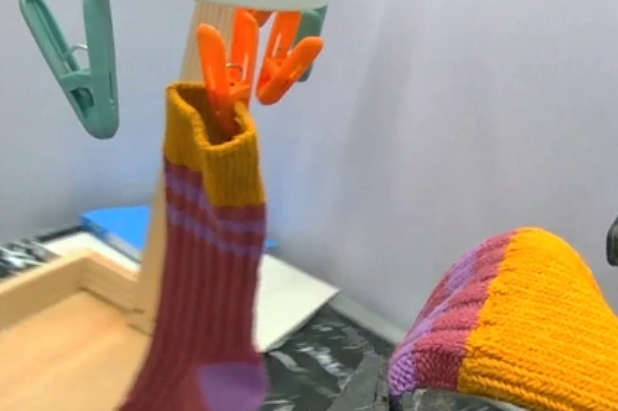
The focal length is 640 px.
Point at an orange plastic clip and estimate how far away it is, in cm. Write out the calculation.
Pixel: (227, 73)
Opposite edges: (204, 77), (254, 70)
Apparent size = sqrt((254 - 204)**2 + (77 - 70)**2) = 50 px
Actual size ~ 2.4 cm
Distance = focal length * actual size / apparent size = 640 * 2.4 / 50 = 30.7 cm
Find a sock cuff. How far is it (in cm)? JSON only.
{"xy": [211, 155], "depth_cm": 28.2}
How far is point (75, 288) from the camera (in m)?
0.727
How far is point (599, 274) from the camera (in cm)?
77.6
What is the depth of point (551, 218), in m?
0.774
